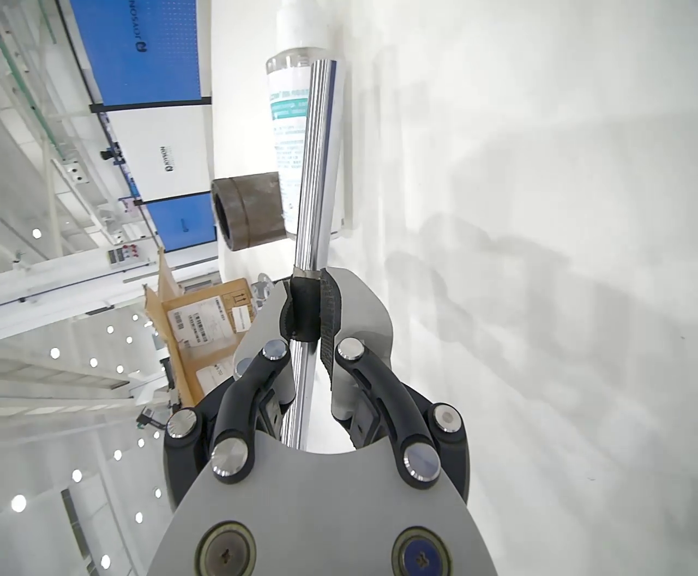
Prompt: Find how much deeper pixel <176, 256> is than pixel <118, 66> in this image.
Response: 2.58 m.

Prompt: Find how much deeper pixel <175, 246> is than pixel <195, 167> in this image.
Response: 1.20 m.

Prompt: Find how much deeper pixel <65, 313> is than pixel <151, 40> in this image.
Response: 1.70 m.

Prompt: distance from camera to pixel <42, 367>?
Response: 3.65 m.

